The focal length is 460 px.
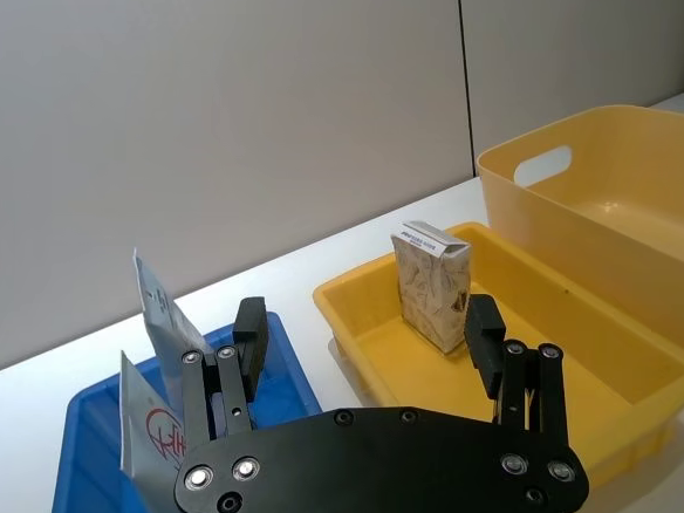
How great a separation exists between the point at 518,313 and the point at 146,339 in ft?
1.264

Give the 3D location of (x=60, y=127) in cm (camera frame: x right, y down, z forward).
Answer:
(-25.9, -11.9, 42.6)

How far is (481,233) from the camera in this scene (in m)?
0.432

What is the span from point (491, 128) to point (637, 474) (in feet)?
1.570

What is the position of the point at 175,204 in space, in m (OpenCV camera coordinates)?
(-0.182, -0.057, 0.506)

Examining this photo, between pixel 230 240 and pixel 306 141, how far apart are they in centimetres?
14.9

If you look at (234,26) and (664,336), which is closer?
(664,336)

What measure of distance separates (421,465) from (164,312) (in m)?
0.235

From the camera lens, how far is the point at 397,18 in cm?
51.3

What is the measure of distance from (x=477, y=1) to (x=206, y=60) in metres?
0.326

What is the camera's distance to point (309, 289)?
0.527m

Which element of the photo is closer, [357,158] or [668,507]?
[668,507]

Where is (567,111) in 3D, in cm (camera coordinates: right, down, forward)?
(34.2, -21.9, 68.9)

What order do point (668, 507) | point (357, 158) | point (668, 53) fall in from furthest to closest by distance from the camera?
1. point (668, 53)
2. point (357, 158)
3. point (668, 507)

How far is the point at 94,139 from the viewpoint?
0.442 metres

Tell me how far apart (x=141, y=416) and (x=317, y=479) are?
133 mm

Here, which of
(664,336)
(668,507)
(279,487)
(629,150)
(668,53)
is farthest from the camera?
(668,53)

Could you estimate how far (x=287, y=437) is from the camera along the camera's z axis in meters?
0.120

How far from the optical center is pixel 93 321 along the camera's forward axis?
53.1cm

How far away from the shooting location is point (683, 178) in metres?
0.441

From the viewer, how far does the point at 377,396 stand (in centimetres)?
31.4

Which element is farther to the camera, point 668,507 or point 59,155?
point 59,155

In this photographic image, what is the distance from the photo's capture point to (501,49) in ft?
1.928
